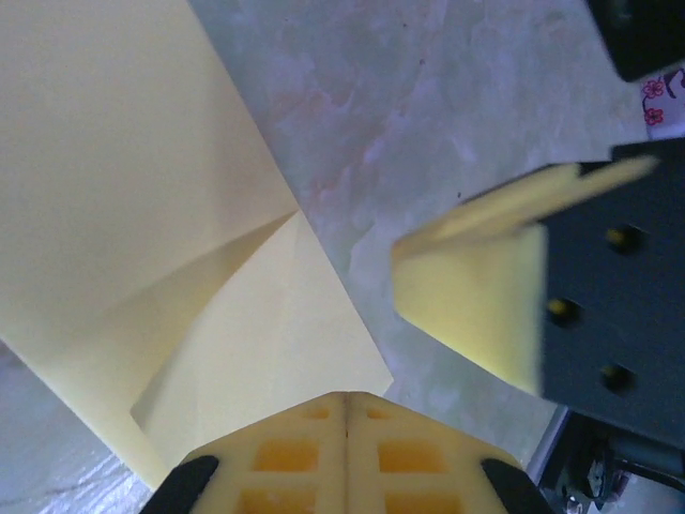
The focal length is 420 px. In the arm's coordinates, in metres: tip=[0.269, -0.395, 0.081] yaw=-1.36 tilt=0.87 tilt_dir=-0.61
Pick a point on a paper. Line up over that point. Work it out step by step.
Paper: pixel (143, 187)
Going straight down, the gripper lands at: (222, 346)
Gap right in the image ≈ -0.028 m
Gap up in the image ≈ 0.052 m
Image right, in the arm's axes = (cos(yaw), sin(yaw)) = (cos(-1.36), sin(-1.36)) = (0.209, -0.978)
Image up, in the arm's axes = (-sin(yaw), cos(yaw)) = (0.978, 0.209)
Move = gap right · image right + gap up · image up = -0.028 · (0.209, -0.978) + 0.052 · (0.978, 0.209) = (0.045, 0.038) m
New position = tip + move = (0.269, -0.395) + (0.045, 0.038) = (0.314, -0.357) m
Distance to move = √(0.045² + 0.038²) = 0.059 m
Lined up already (within 0.02 m)? 0.059 ≥ 0.02, so no
